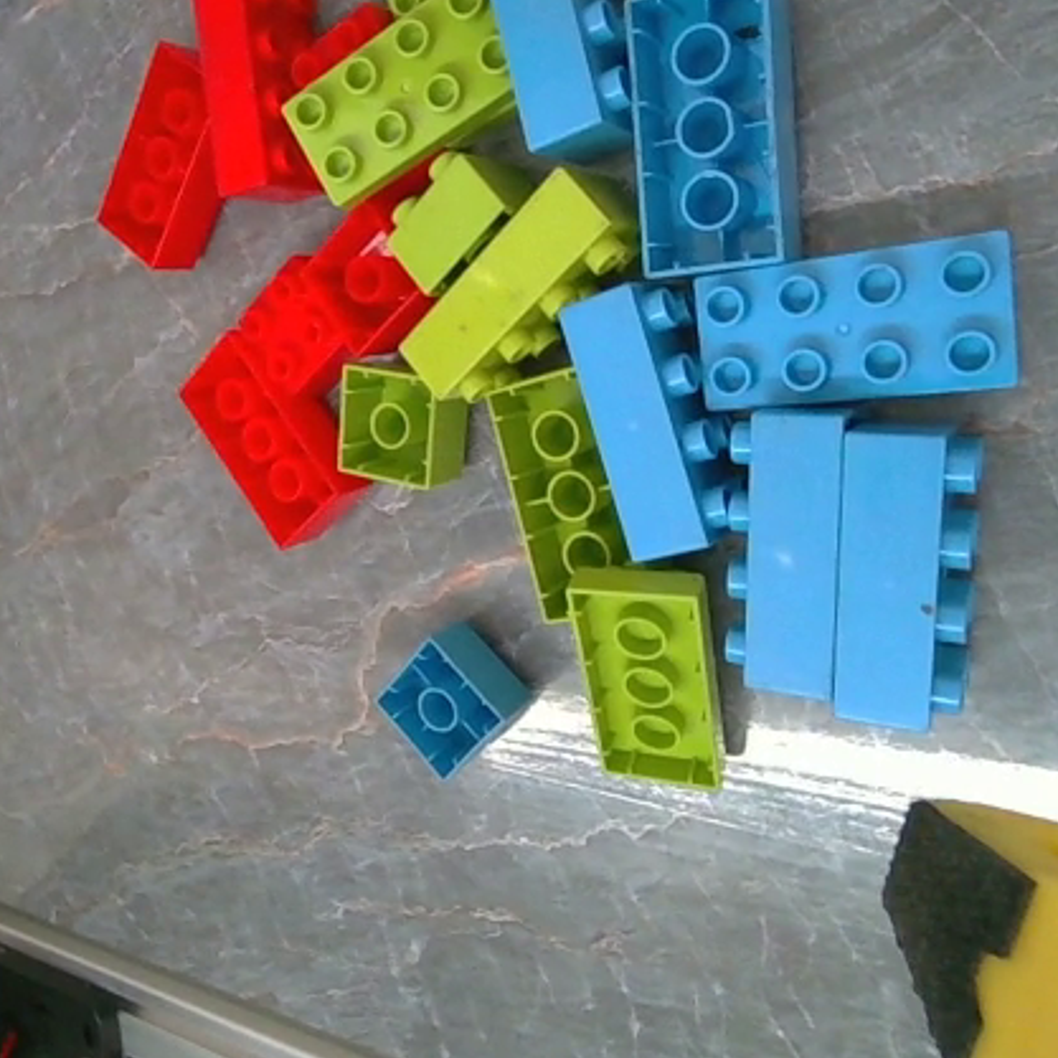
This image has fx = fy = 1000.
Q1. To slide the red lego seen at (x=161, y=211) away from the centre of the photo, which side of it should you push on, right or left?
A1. right

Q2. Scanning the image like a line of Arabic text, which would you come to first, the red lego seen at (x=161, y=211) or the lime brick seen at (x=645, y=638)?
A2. the lime brick

